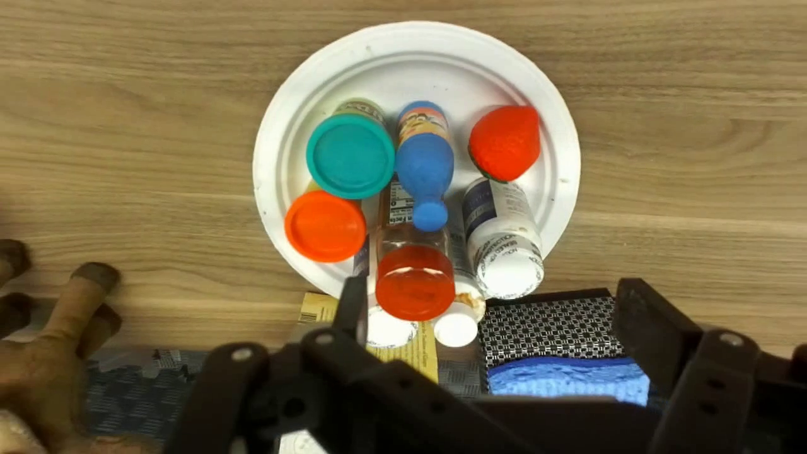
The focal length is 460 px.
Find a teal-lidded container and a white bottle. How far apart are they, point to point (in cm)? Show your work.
Teal-lidded container: pixel (351, 147), depth ≈ 26.1 cm
White bottle: pixel (502, 235), depth ≈ 26.9 cm
Offset across the image ≈ 10.0 cm
Depth offset = 26.9 − 26.1 = 0.8 cm
Straight-line distance = √(offset across the image² + depth offset²) = √(10.0² + 0.8²) = 10.0 cm
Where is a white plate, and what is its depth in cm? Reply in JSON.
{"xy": [399, 64], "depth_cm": 28.1}
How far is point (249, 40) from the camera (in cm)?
27.8
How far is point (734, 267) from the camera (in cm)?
37.5
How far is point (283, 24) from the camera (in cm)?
27.3
